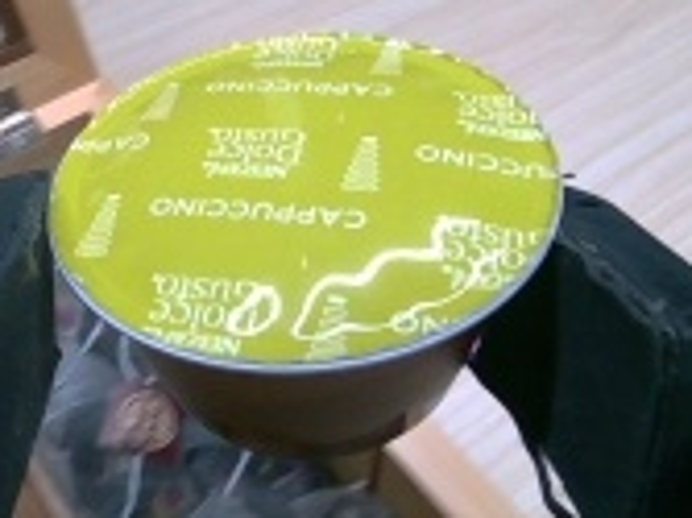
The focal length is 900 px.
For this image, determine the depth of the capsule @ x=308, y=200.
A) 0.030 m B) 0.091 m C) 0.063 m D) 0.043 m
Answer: B
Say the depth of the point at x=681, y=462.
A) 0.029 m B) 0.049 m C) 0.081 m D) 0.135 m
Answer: C
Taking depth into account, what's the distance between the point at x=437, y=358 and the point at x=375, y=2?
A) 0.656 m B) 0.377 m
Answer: B
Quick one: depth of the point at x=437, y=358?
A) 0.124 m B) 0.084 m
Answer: B
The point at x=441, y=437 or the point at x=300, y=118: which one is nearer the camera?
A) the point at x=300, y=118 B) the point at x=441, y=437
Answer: A
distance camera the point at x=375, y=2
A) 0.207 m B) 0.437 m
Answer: B
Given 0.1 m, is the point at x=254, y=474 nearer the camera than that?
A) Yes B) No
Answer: B
